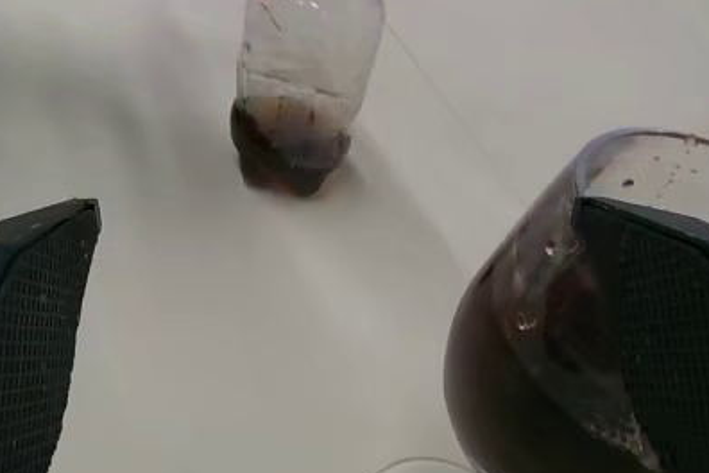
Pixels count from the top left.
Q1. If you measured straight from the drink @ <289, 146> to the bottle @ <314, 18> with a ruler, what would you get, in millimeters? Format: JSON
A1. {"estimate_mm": 69}

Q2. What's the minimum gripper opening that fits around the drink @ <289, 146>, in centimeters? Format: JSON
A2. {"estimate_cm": 5.7}

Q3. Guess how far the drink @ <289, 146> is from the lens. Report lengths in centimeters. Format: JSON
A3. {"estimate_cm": 34.3}

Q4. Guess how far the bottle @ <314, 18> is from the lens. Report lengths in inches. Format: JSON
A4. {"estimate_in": 11.8}

